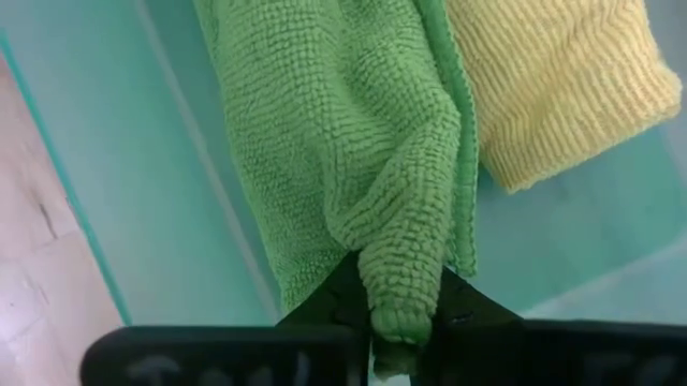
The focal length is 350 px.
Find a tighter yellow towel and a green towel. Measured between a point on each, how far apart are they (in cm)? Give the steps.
Tighter yellow towel: at (575, 85), depth ≈ 11.0 cm
Green towel: at (349, 113), depth ≈ 9.8 cm
Gap across the image ≈ 7.3 cm
Depth gap = 11.0 − 9.8 = 1.2 cm
Distance = √(gap across the image² + depth gap²) = √(7.3² + 1.2²) = 7.4 cm
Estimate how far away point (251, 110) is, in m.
0.102
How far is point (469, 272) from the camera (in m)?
0.110
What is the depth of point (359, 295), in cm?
7.2
